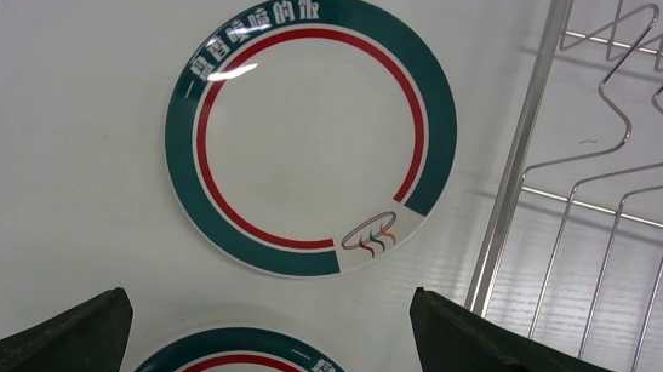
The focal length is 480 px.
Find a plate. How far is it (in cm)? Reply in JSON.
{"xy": [313, 120], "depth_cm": 33.9}
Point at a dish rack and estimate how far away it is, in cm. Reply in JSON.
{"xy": [571, 274], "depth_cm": 30.8}
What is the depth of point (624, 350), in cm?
29.9
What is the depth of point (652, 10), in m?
0.324
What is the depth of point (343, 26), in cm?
33.9
